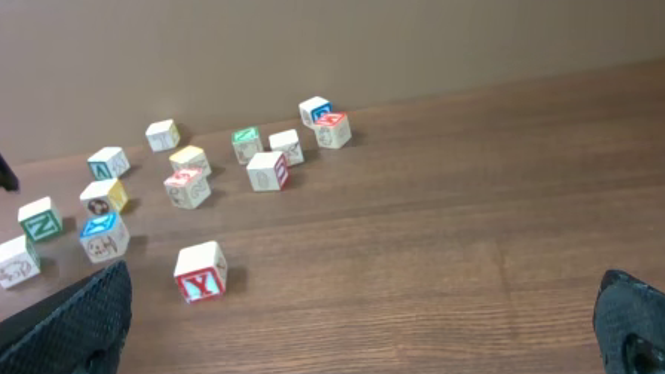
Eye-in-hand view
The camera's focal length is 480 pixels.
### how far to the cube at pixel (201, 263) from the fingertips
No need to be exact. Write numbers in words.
Twelve inches

